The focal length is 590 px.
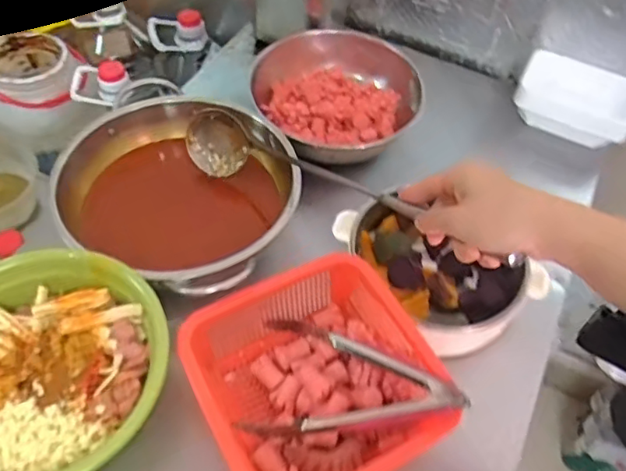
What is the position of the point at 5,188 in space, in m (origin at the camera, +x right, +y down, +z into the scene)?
(-0.488, -0.075, 0.932)

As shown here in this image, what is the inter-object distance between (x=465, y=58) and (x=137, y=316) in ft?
2.190

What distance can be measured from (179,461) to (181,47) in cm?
76.8

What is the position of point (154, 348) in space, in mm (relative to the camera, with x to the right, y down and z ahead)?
(-149, 106, 552)

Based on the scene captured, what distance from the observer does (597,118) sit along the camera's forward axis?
0.808 metres

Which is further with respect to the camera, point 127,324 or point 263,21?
point 263,21

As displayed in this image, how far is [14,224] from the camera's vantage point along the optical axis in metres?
0.910

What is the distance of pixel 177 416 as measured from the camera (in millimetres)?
545

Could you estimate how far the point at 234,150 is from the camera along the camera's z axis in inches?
28.34

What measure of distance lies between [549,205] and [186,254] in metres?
0.560

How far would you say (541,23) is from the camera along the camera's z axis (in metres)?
0.859

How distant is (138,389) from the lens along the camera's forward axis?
54.0 centimetres

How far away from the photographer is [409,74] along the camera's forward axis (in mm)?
811

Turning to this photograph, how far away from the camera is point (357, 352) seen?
0.565 meters

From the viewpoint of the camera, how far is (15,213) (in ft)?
2.975

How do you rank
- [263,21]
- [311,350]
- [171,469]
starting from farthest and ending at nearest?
[263,21] → [311,350] → [171,469]

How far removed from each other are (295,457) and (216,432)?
84 millimetres

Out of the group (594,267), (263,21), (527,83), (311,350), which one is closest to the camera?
(594,267)

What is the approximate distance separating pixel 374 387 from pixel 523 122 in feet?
1.718

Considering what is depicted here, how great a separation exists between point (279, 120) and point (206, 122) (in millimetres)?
123

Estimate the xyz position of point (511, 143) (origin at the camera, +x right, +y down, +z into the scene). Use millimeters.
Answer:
(308, -144, 912)

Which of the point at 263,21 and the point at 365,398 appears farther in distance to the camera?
the point at 263,21

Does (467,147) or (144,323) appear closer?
(144,323)
